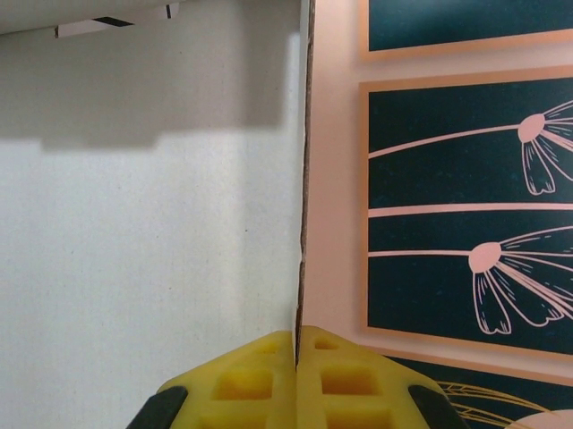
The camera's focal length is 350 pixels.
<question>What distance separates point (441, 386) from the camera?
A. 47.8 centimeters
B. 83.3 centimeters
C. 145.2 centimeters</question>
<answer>A.</answer>
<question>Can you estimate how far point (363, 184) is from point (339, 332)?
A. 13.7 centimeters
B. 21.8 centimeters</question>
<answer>B.</answer>
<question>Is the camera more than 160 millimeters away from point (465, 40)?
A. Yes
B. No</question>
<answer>A.</answer>
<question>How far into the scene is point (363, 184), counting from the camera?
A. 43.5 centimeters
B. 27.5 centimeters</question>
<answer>A.</answer>
